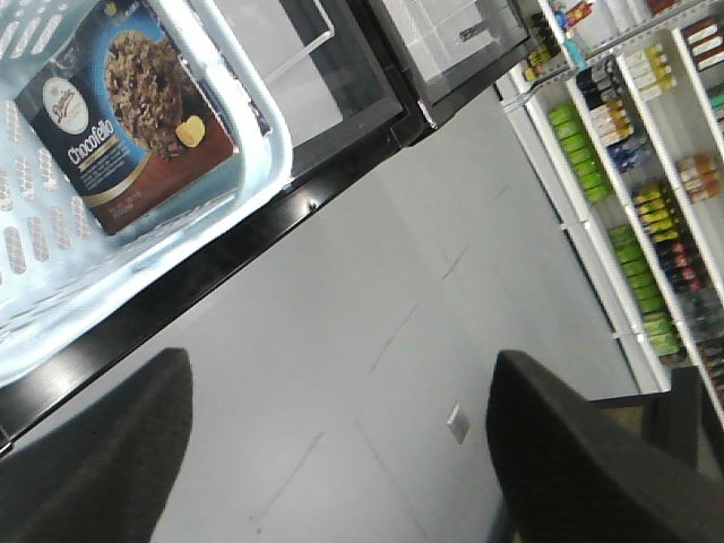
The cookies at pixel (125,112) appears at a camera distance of 37cm.
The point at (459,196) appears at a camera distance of 279cm.
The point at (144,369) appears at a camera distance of 10cm.
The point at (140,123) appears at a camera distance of 37cm.
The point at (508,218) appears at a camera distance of 315cm.
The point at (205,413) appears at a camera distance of 138cm.
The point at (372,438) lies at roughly 180cm from the camera.
